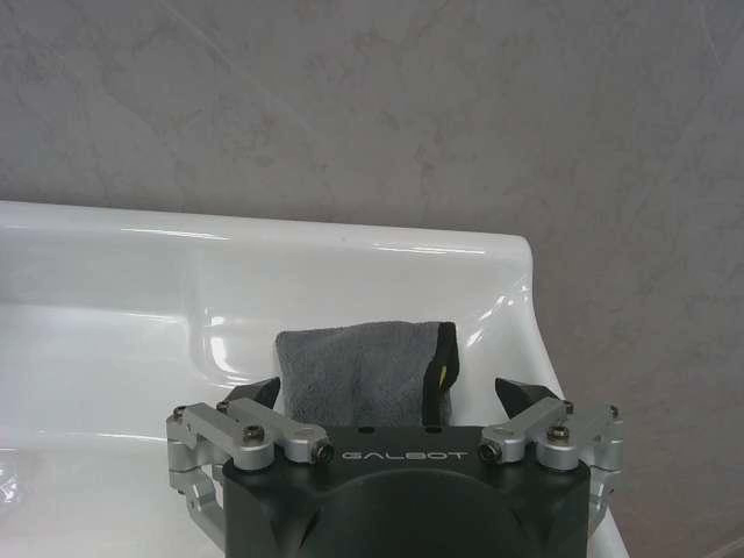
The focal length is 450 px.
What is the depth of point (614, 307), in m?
0.380
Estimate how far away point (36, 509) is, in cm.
23.7
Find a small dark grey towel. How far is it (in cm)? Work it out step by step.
Position in the image: (384, 372)
Edges: (283, 373), (457, 373)
Size in the image = 457 − 283 = 174 px
True size ≈ 9.4 cm
Depth = focal length × true size ÷ size in the image = 450 × 9.4 ÷ 174 = 24.3 cm
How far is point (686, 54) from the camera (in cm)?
24.9
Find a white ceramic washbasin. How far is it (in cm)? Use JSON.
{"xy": [137, 313], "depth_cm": 30.8}
